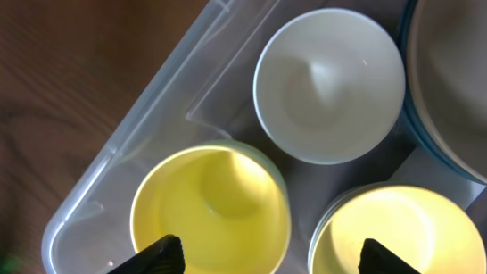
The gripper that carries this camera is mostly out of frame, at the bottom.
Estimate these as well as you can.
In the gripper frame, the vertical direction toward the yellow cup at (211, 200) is down.
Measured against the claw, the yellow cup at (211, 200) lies left.
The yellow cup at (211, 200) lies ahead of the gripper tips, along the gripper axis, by 12 centimeters.
